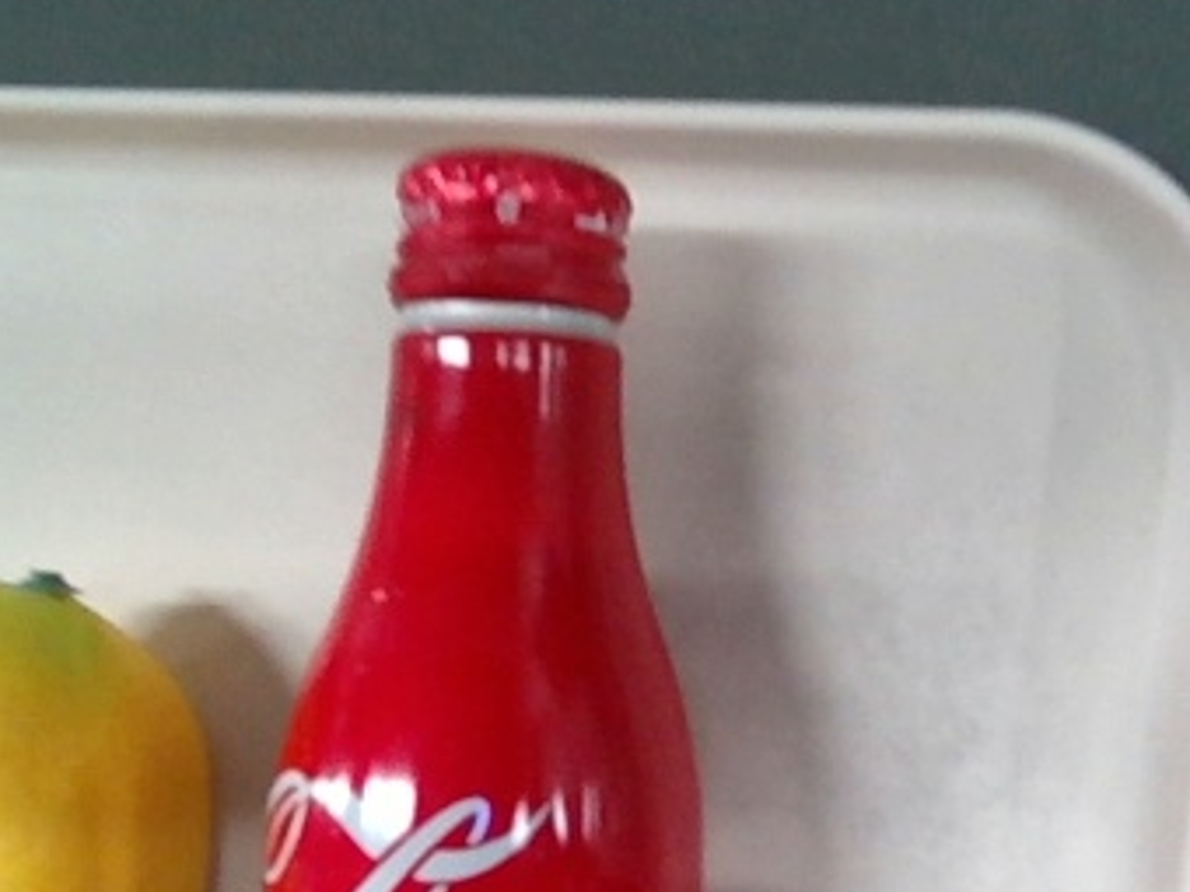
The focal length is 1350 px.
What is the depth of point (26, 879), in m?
0.16
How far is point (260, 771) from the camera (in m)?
0.20
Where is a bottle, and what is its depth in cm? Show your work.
Location: (488, 799)
Edge pixels: (283, 772), (696, 788)
Apparent size = sqrt((696 - 283)**2 + (788 - 772)**2) = 413 px
Real size ~ 4.5 cm
Distance = focal length * real size / apparent size = 1350 * 4.5 / 413 = 14.7 cm
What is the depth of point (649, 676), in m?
0.15
